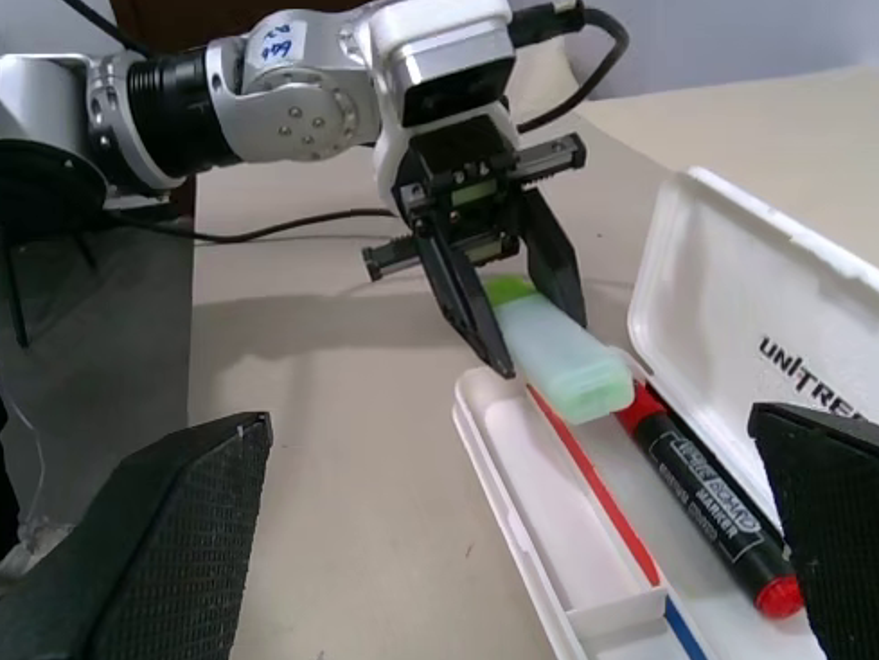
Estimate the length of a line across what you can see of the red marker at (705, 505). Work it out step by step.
Real size ≈ 2.1 cm
Endpoints: (688, 518), (735, 484)
Size in pixels = √((735 − 688)² + (518 − 484)²) = 58 px
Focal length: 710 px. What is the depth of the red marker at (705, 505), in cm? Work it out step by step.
Distance from the camera = focal length × real size / size in pixels = 710 × 2.1 / 58 = 25.7 cm
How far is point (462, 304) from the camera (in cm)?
28.4
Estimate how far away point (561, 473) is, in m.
0.293
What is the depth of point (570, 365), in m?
0.256
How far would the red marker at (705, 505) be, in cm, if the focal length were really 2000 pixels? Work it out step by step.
Distance from the camera = focal length × real size / size in pixels = 2000 × 2.1 / 58 = 72.4 cm
